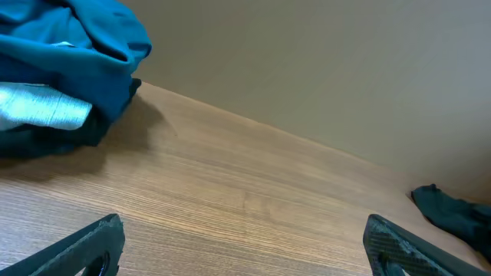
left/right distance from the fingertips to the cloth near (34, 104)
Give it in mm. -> 221 millimetres to the left
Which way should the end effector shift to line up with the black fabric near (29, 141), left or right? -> Left
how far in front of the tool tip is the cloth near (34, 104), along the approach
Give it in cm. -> 17.6 centimetres
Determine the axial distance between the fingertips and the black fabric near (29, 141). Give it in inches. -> 6.1 inches
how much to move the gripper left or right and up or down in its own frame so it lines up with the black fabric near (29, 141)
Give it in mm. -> 221 millimetres to the left and 42 millimetres down
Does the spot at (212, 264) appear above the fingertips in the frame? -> No
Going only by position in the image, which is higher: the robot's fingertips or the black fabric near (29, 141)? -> The black fabric near (29, 141)
